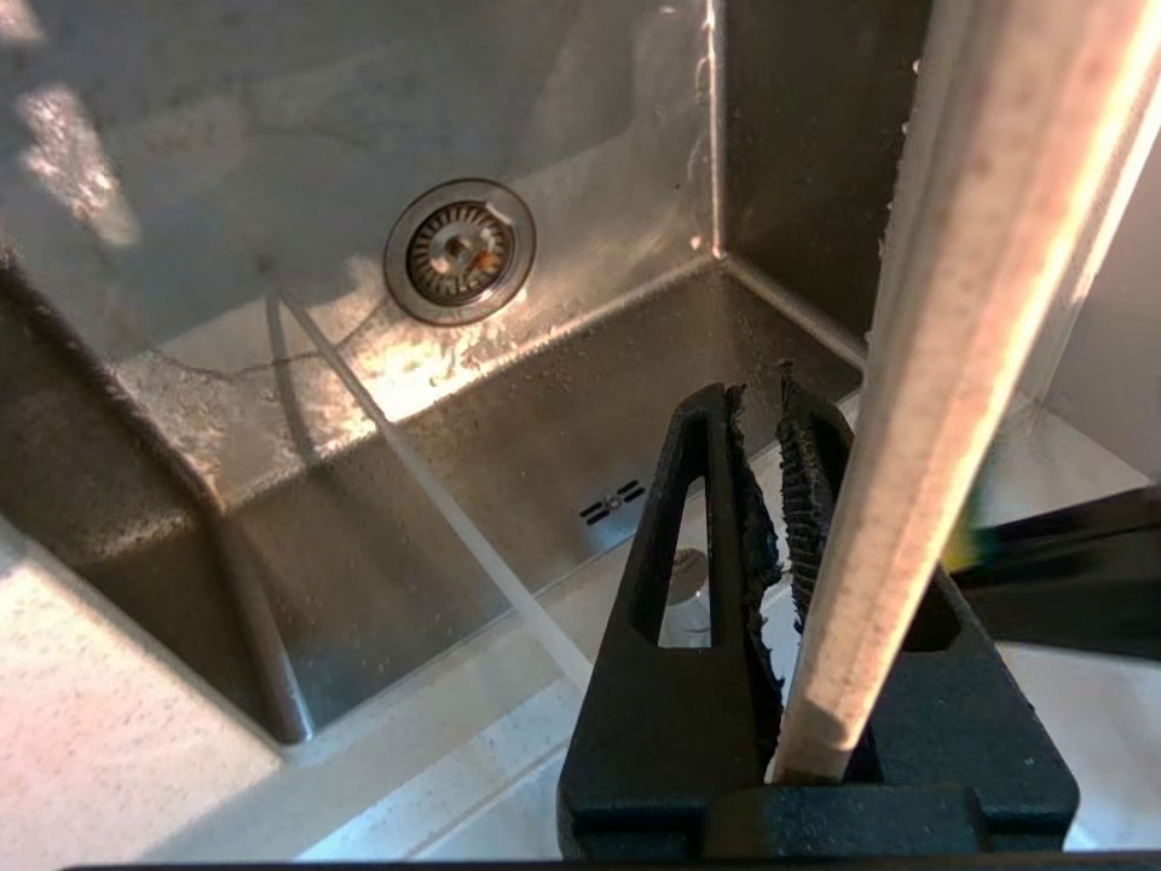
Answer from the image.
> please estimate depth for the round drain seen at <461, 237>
I'd say 56.8 cm.
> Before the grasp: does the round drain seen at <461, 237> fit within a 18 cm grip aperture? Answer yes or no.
yes
